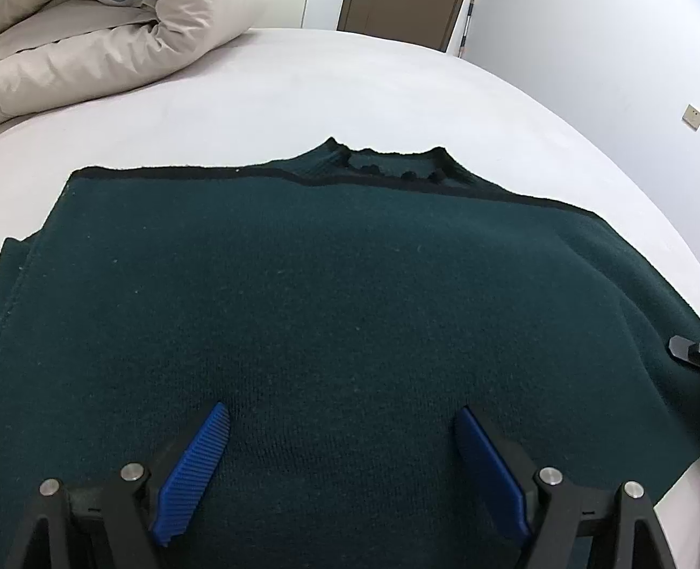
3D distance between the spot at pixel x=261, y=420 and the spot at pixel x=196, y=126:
268 mm
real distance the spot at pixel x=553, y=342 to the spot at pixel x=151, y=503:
172 mm
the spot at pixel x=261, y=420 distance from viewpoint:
104 mm
